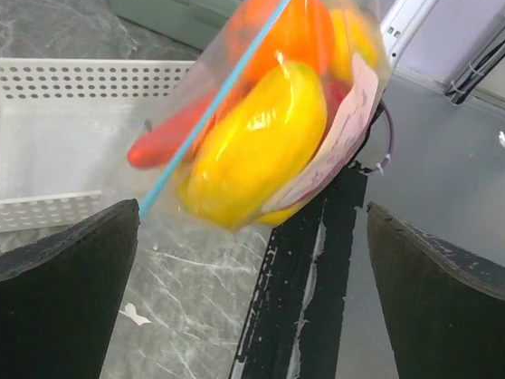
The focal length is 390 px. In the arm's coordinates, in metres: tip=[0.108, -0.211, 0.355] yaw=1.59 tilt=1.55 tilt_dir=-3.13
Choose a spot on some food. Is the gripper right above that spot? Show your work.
Food: at (259, 145)
Spot straight below the gripper: (178, 371)
Error right in the picture ~ 0.010 m
Error up in the picture ~ 0.066 m
Picture right, in the arm's axes = (cos(yaw), sin(yaw)) = (cos(1.59), sin(1.59)) = (-0.019, 1.000)
Picture up, in the arm's axes = (-sin(yaw), cos(yaw)) = (-1.000, -0.019)
Move = error right * picture right + error up * picture up = 0.010 * (-0.019, 1.000) + 0.066 * (-1.000, -0.019) = (-0.066, 0.009) m
Target = tip + move = (0.108, -0.211) + (-0.066, 0.009) = (0.042, -0.202) m
Distance to move = sqrt((-0.066)**2 + 0.009**2) = 0.067 m
Lined up (within 0.02 m)? 0.067 >= 0.02, so no
